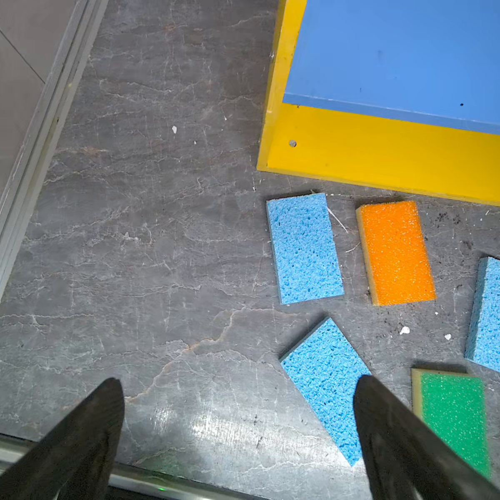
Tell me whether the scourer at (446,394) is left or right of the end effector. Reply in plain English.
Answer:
The scourer at (446,394)? right.
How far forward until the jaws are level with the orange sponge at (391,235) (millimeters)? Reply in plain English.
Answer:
I'd say 240 mm.
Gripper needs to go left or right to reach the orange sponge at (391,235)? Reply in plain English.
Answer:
Right, I think.
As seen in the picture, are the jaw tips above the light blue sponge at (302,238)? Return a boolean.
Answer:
False.
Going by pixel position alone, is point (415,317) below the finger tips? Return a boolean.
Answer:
False.
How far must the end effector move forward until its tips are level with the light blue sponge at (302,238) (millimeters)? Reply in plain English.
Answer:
242 mm from the fingertips.
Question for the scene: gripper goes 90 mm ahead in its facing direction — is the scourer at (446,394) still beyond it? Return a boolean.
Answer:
true
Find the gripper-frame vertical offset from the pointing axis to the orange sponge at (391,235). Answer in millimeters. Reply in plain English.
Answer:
You'd move 61 mm down.
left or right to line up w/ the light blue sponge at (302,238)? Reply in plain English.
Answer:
Going by the photo, right.
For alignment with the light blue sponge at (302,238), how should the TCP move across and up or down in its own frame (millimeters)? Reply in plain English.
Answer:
Move 82 mm right and 66 mm down.
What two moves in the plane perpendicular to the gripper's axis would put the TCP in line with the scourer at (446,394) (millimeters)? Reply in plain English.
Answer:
Move the gripper 229 mm right and 191 mm down.
